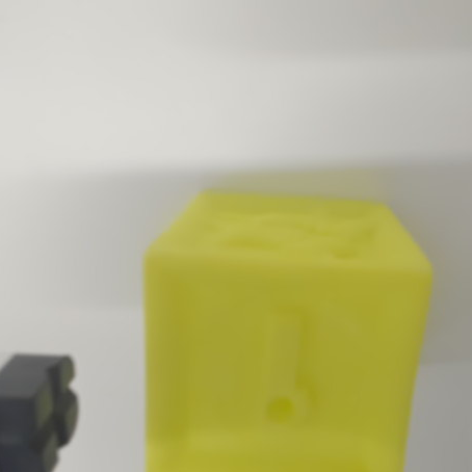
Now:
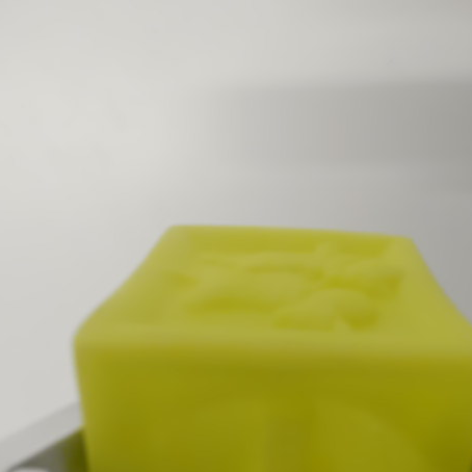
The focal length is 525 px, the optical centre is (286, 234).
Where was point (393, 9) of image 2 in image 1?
out of view
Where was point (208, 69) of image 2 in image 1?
[106, 55]
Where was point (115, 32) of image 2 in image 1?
out of view
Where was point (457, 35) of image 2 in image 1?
out of view
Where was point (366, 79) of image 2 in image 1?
[452, 78]
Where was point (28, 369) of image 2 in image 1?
out of view
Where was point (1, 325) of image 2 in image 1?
out of view
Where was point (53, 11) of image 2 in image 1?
out of view
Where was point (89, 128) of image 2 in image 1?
out of view
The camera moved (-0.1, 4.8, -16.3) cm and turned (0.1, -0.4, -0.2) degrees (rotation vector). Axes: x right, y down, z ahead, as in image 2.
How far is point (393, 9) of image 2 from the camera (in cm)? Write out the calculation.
Same point in image 1: out of view, so can't triangulate
Estimated depth ≈ 29.0 cm
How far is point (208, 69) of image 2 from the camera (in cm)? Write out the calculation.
Same point in image 1: (106, 55)
Lens distortion: small
With the camera's turn undone = (106, 55) rotated by (-0.1, 0.4, 0.2) degrees = (111, 56)
Disparity in x = 111 − 208 = -97 px
Pixels from centre = 111 − 286 = -175 px
Depth = (focal length × move right − pixels from centre × move ahead) ÷ disparity = (525 × (-0.1) − (-175) × (-16.3)) ÷ (-97) = (-52.5 − 2852.5) ÷ (-97) = -2905 ÷ (-97) = 29.9 cm
